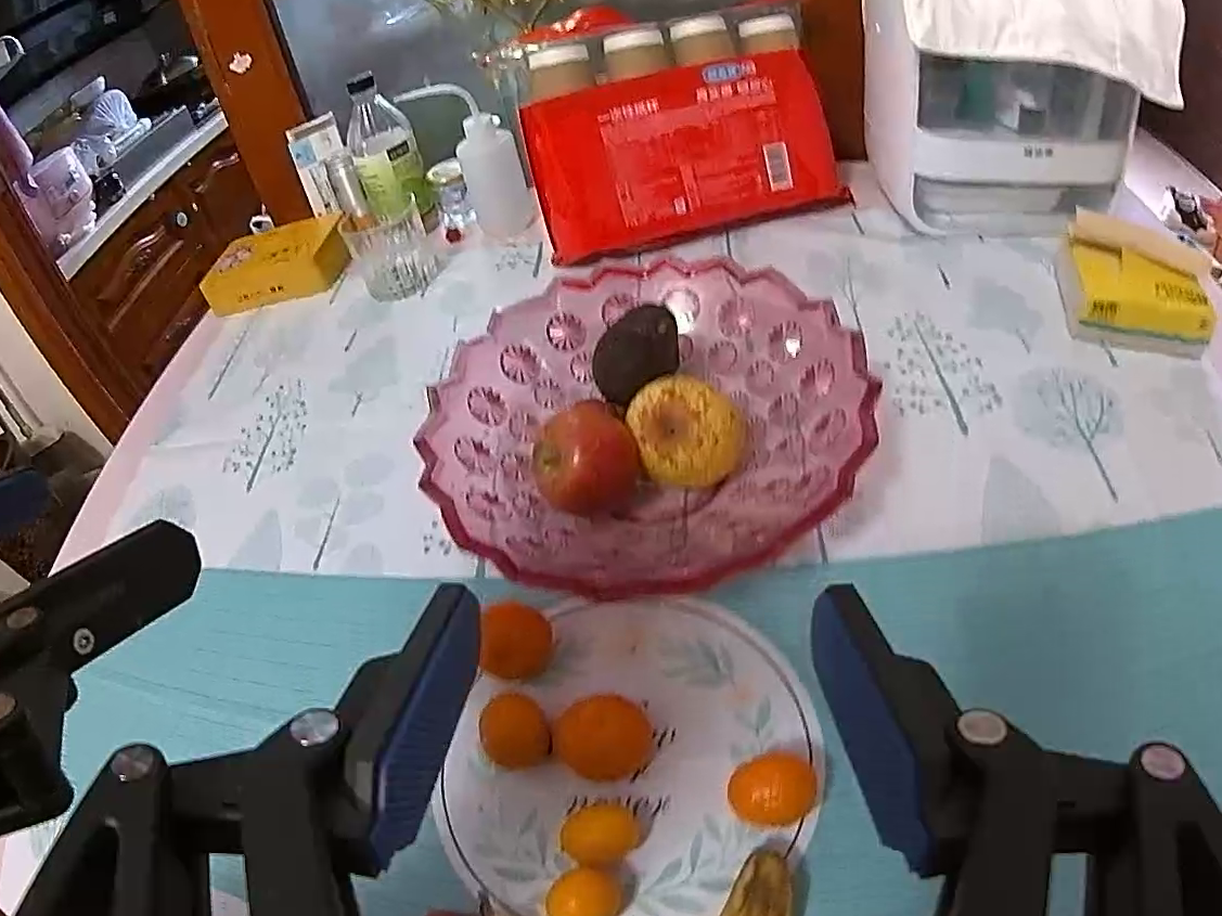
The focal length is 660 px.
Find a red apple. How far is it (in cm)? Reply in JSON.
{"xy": [583, 458], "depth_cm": 36.6}
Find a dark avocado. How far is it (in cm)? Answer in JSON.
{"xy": [633, 349], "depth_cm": 41.1}
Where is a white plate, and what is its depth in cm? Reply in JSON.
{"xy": [707, 684], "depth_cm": 32.8}
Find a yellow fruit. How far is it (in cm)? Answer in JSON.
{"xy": [683, 428], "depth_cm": 38.3}
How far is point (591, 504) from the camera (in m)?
0.37
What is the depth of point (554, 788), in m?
0.30
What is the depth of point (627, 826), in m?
0.26
